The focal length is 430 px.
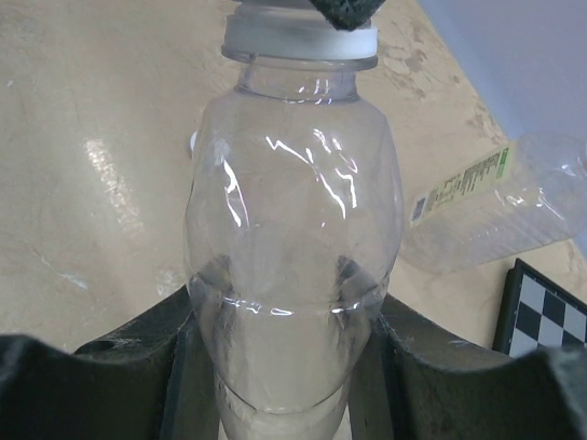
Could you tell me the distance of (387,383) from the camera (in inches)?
2.74

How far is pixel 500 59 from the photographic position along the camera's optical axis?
2.001ft

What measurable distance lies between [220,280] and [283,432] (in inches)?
1.55

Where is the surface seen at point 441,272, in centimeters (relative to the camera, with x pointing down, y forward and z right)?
(5.9, 48.3, 16.8)

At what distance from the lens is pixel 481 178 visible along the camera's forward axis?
1.236 ft

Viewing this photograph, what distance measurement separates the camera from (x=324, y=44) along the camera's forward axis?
0.249 ft

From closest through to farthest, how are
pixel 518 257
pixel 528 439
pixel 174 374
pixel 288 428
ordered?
pixel 528 439, pixel 174 374, pixel 288 428, pixel 518 257

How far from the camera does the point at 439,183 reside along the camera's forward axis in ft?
1.46

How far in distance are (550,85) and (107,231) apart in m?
0.58

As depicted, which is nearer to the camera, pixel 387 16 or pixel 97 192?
pixel 97 192

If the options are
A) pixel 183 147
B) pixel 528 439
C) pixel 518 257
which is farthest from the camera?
pixel 518 257

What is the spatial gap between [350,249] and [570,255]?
24.99 inches

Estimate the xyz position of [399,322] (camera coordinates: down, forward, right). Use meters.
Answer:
(0.021, 0.088, 0.022)

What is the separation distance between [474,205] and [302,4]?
34.3 centimetres

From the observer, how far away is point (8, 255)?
13.27 inches

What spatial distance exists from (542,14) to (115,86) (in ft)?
1.75

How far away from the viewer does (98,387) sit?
0.152 feet

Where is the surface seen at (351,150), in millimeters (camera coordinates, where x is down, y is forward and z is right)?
(-14, 83, 11)

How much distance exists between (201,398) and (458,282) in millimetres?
467

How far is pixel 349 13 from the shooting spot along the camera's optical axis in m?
0.07

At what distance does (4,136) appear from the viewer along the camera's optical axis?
0.36 metres

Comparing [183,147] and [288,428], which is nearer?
[288,428]

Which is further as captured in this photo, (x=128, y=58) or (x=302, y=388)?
(x=128, y=58)
